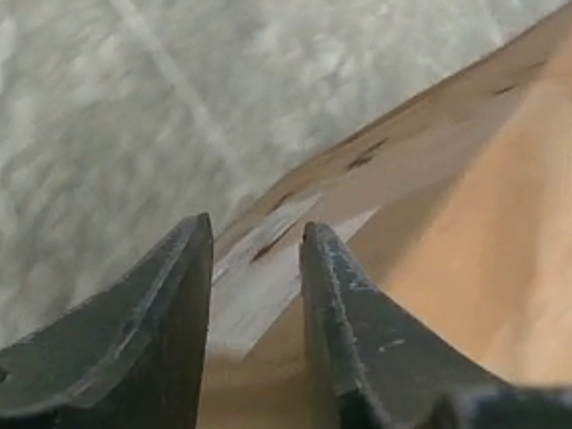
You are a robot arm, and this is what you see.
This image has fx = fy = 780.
Query: At what distance from the camera does the spot at [487, 328] appear? Use centimeters.
Result: 16 centimetres
Query: Measure how far the spot at [278, 146] and the spot at [441, 388] are from each other. Use centimeters.
Result: 34 centimetres
Query: Could you work out the distance between the spot at [569, 148] and the spot at [164, 120]? Use centimeters.
Result: 24 centimetres
Query: Relative to the camera, is the spot at [505, 270] farther off than the spot at [441, 388]? (yes/no)
Result: Yes
Query: The spot at [278, 146] — depth? Use centimeters.
Result: 41 centimetres
Query: How far into the scene is the spot at [569, 148], counting from the camera? Use centimeters.
Result: 19 centimetres
Query: Compute the norm of the vector from the spot at [505, 270] to the spot at [389, 370]. Use centimeters.
Result: 10 centimetres
